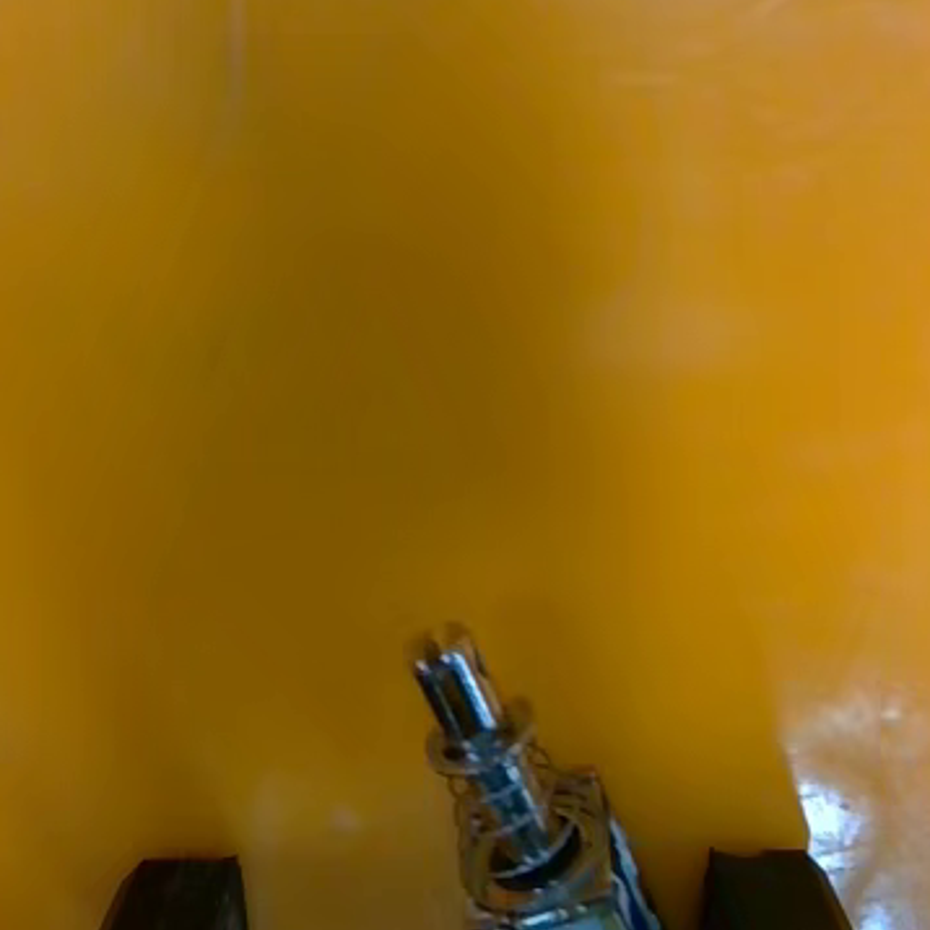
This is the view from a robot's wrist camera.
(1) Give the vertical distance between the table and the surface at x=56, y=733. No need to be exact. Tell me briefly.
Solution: Relative to the table, the height of the surface at x=56, y=733 is 0 inches.
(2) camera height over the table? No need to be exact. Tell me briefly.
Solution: The camera is 3 inches above the table.
